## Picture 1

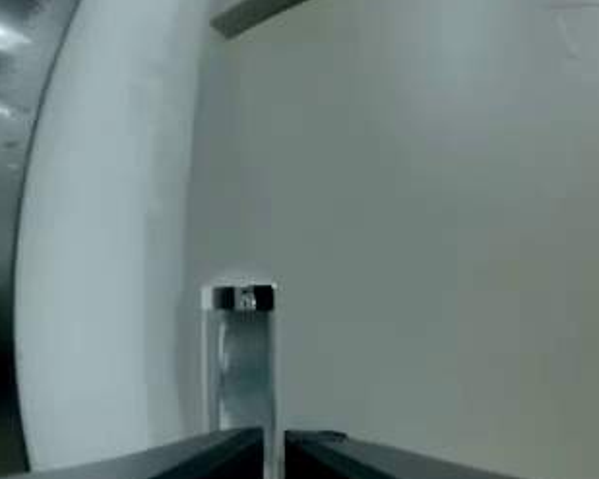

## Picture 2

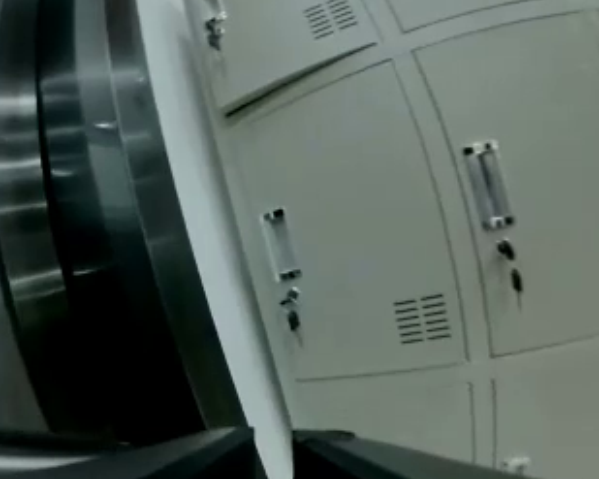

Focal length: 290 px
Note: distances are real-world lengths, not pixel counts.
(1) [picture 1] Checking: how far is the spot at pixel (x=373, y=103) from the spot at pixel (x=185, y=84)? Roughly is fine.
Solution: approx 14 cm
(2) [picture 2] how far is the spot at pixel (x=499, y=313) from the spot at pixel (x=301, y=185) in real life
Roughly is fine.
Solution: Somewhere around 32 cm.
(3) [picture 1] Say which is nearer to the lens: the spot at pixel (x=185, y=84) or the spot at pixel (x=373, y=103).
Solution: The spot at pixel (x=373, y=103) is nearer the lens.
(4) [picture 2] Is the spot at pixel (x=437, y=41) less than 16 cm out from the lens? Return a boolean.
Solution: False
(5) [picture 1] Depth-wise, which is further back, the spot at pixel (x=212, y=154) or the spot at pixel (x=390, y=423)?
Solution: That's the spot at pixel (x=212, y=154).
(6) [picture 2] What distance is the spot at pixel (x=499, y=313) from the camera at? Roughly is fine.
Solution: Its depth is about 35 cm.
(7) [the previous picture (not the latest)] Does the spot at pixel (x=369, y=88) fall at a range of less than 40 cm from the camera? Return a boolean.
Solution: True
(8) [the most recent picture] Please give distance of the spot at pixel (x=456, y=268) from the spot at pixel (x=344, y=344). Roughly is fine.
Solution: Close to 19 cm.
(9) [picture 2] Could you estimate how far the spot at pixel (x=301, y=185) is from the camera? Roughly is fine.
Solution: Its depth is about 42 cm.
